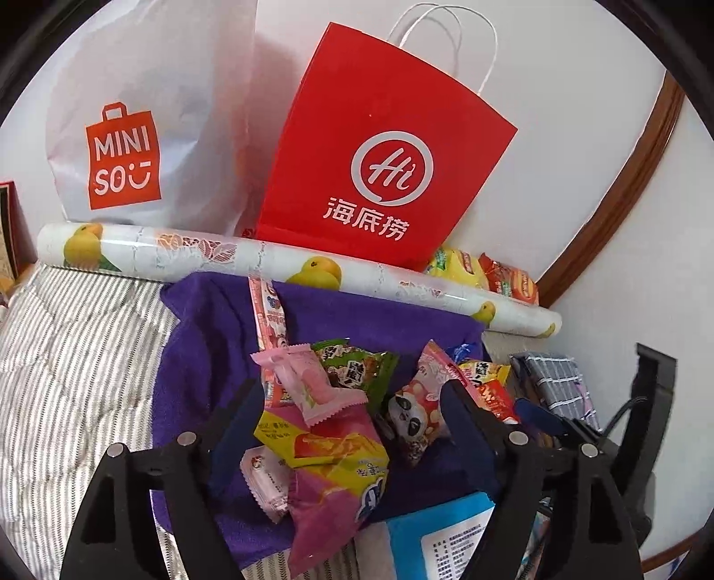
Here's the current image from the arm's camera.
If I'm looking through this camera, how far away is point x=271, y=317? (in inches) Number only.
8.2
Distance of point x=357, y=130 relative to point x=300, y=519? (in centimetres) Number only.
28.4
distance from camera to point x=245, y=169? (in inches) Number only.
9.9
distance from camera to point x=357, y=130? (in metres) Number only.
0.210
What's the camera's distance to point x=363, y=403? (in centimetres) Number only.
17.7
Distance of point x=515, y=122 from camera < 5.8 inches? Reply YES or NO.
NO.
